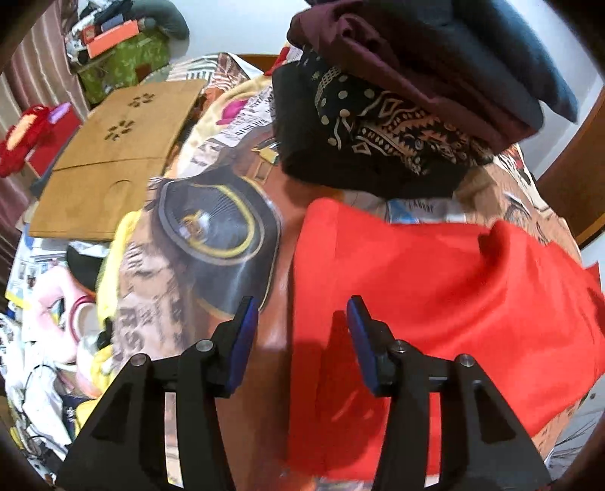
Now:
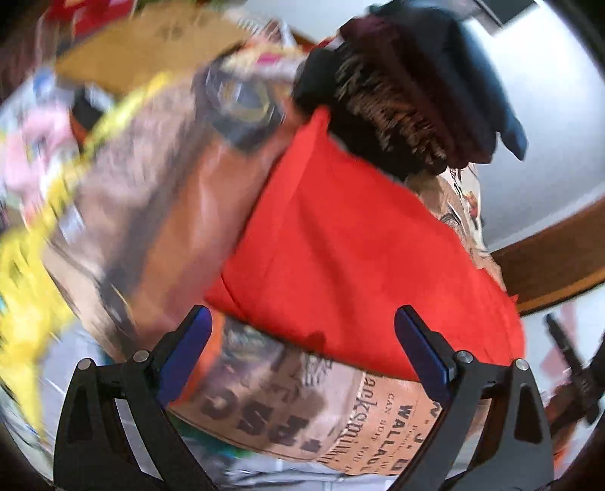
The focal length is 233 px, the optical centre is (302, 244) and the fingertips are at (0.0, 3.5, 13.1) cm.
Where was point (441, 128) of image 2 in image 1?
[476, 123]
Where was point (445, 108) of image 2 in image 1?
[477, 98]
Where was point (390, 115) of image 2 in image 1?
[411, 138]
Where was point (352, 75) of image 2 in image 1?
[339, 104]
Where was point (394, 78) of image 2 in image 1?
[399, 91]
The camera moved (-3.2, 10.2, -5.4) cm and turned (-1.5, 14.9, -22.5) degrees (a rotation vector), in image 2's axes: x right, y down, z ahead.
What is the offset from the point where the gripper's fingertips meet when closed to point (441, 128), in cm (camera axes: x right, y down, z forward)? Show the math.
In image 1: (476, 123)
Lens distortion: too large to triangulate
Depth by eye ≈ 22.3 cm
Right of the camera ≈ 17.2 cm
Down from the camera ≈ -14.3 cm
From the fingertips = (right, down, depth) - fingertips = (17.2, -14.3, 22.3) - (0.0, 3.5, 13.1) = (17.2, -17.8, 9.2) cm
Would the fingertips close on that exact spot? no
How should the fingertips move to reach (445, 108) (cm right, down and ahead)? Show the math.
In image 1: (477, 98)
Lens distortion: too large to triangulate
Depth by eye ≈ 19.5 cm
Right of the camera ≈ 16.5 cm
Down from the camera ≈ -15.6 cm
From the fingertips = (right, down, depth) - fingertips = (16.5, -15.6, 19.5) - (0.0, 3.5, 13.1) = (16.5, -19.1, 6.4) cm
Would the fingertips close on that exact spot? no
